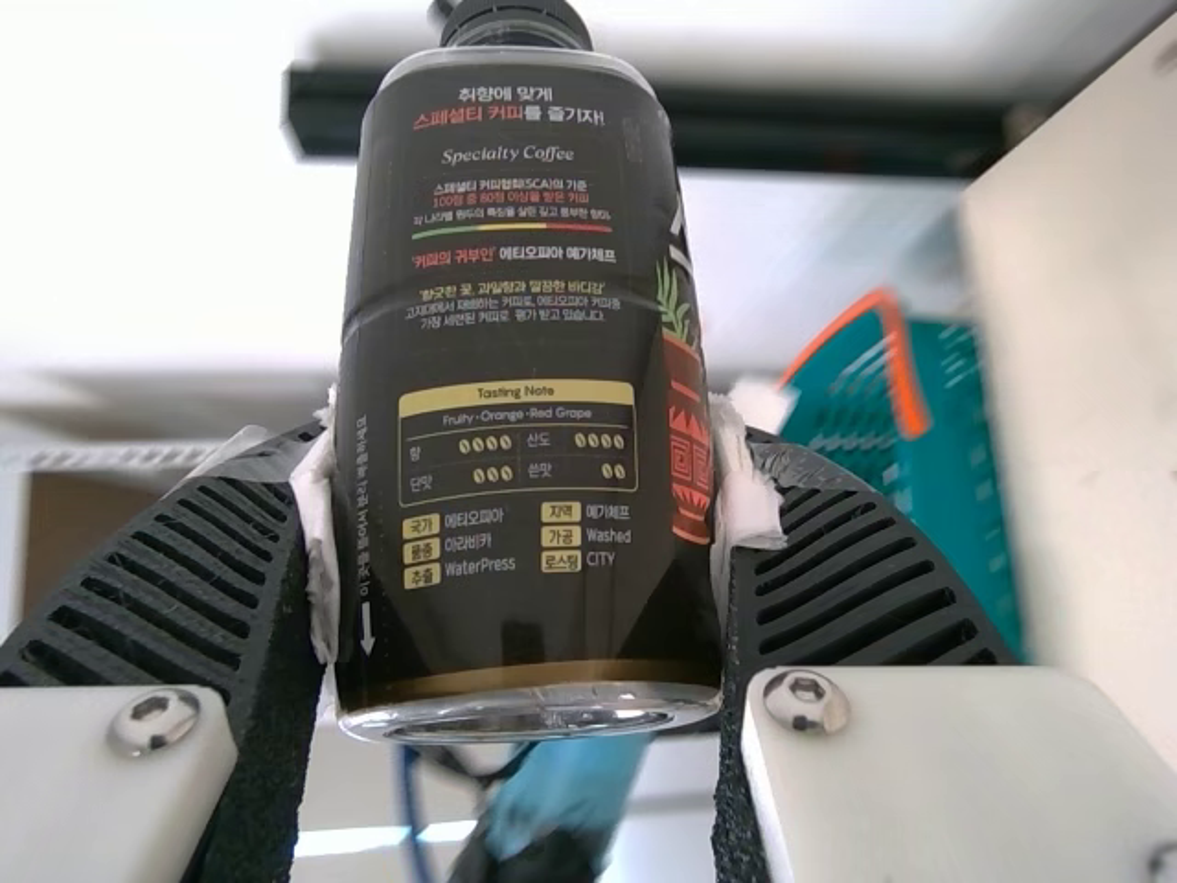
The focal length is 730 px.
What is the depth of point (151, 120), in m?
0.488
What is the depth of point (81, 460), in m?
1.033
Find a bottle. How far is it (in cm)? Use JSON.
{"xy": [525, 482], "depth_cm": 9.0}
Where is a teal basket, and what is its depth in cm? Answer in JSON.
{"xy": [879, 424], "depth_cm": 65.8}
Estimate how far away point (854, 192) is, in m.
0.579
